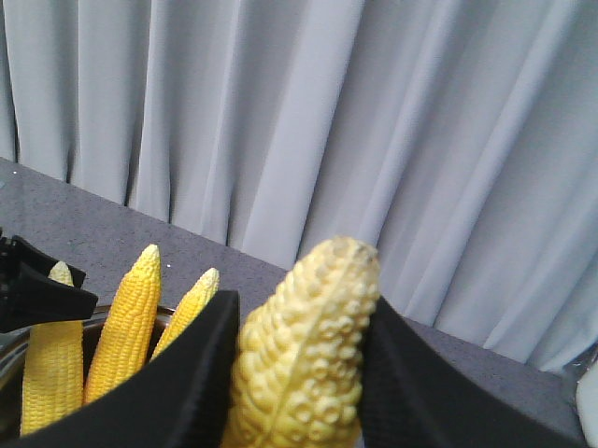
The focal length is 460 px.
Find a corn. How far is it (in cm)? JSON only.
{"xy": [295, 389], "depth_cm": 8.3}
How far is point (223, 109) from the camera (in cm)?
70.1
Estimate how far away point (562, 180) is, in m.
0.615
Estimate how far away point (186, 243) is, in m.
0.828
